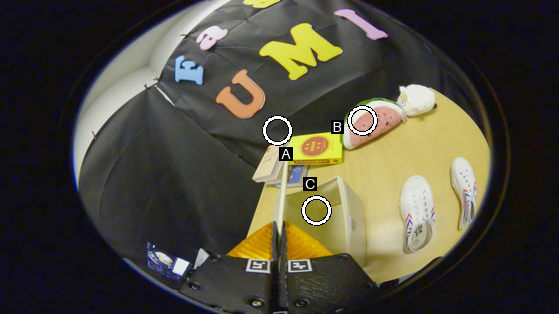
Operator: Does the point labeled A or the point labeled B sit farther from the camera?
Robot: point labeled A
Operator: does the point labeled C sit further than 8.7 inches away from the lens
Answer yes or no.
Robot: yes
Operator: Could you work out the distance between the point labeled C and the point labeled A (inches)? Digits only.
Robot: 25.7
